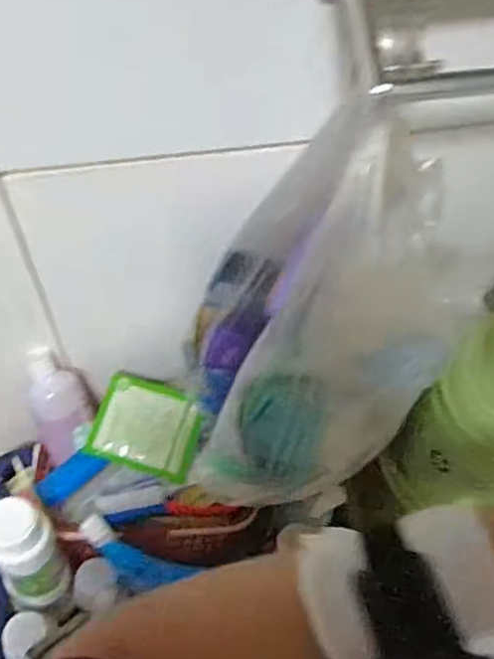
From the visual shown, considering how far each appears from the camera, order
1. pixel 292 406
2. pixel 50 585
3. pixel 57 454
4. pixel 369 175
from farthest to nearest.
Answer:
pixel 57 454
pixel 50 585
pixel 292 406
pixel 369 175

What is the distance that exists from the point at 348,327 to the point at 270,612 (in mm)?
215

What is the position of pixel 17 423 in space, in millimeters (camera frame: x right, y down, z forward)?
(-311, 131, 870)

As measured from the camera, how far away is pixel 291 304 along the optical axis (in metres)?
0.466

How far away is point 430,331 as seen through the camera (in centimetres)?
46.4

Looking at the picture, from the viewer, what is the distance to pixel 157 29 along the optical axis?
50.3cm

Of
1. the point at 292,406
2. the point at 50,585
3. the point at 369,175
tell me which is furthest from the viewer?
the point at 50,585

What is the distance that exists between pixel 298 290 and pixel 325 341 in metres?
0.039

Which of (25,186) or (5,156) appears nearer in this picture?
(5,156)

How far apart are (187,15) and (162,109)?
6.2 cm

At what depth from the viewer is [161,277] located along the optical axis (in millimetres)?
685

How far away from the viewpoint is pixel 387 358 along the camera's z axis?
469mm

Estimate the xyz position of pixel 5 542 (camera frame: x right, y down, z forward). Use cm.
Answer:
(-20.5, 18.0, 52.5)

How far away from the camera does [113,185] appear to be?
0.629m

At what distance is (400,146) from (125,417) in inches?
14.17

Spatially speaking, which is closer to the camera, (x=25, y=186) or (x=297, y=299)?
(x=297, y=299)

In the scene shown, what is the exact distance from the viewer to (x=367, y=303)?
0.455 metres

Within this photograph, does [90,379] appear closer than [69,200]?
No

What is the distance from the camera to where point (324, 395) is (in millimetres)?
483

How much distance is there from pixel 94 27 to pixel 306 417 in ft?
0.986

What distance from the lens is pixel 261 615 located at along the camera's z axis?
30.3cm

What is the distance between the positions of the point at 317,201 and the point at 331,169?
21 millimetres

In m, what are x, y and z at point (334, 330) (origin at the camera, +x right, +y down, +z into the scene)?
(0.058, 0.005, 0.461)
